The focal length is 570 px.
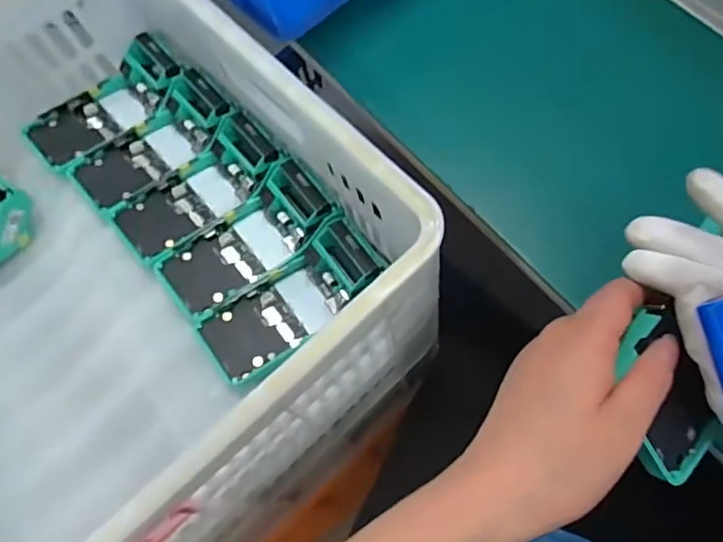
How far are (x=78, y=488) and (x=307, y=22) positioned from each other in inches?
18.30

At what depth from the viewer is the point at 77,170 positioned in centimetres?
61.7

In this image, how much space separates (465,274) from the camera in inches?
30.93

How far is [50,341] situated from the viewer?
0.59m

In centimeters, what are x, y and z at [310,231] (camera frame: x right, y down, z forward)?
(-4.3, -3.7, 54.7)

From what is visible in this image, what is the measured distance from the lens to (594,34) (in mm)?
654

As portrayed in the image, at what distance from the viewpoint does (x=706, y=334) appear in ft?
0.74

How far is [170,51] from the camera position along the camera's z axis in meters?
0.64

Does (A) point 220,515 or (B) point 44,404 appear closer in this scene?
(A) point 220,515

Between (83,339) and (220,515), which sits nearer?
(220,515)

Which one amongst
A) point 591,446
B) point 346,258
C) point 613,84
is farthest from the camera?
point 613,84

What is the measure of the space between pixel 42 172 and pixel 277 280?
0.913 feet

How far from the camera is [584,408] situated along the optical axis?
0.748ft

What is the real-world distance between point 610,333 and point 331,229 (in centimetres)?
32.4

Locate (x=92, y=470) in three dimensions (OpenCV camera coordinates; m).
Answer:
(-0.230, 0.175, 0.534)

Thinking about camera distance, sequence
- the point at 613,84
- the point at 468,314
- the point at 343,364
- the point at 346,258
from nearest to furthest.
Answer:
the point at 343,364, the point at 346,258, the point at 613,84, the point at 468,314

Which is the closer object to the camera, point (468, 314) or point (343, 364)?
point (343, 364)

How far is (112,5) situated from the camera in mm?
627

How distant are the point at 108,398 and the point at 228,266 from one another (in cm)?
15.9

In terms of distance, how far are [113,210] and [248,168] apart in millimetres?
136

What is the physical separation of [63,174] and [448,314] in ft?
1.60

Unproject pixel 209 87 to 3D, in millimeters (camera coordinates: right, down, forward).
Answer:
(-150, -187, 610)

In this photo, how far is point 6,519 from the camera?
533 millimetres
